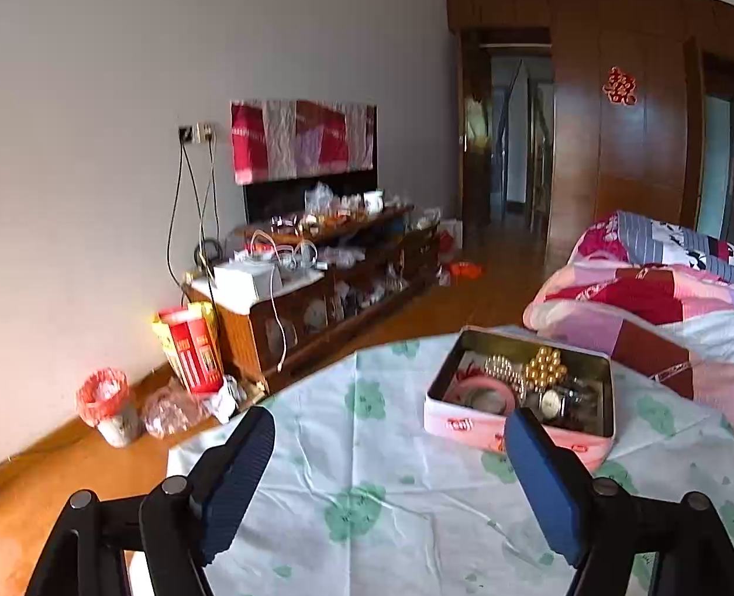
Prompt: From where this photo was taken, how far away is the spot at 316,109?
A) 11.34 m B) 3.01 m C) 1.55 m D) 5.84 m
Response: C

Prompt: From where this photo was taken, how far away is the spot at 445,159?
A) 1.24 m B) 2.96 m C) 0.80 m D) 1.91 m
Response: B

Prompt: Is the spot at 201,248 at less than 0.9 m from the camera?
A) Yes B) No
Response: B

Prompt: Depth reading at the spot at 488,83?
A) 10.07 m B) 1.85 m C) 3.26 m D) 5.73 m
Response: C

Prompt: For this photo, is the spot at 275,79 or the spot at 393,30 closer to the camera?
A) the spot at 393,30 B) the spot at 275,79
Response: B

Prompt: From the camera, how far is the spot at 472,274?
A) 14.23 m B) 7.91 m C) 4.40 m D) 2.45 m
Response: D

